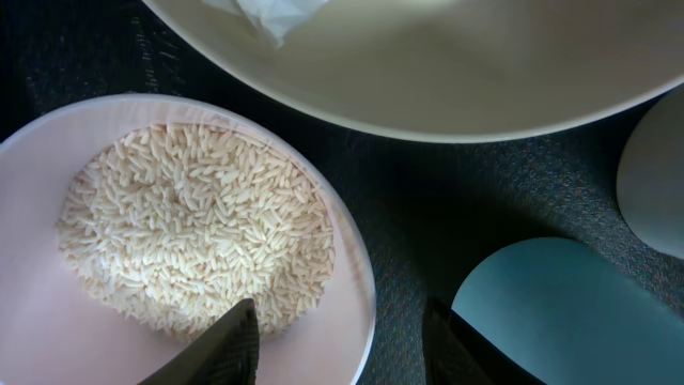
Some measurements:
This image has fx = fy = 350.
- Would the tool's pointing direction hit within 50 mm of the light blue cup at <566, 314>? Answer yes or no.
= No
- Give the distance from the end effector fingertips to the white rice at <196, 228>. (Unit: mm) No need to be exact.
= 63
- Give the straight-line distance between the white tissue wad at <274, 15> and the tool tip. (Unit: mm) No need to be exact.
= 82
- I need the approach-axis distance from the fingertips to the light blue cup at <566, 314>. (Unit: mm) No need to be exact.
= 10
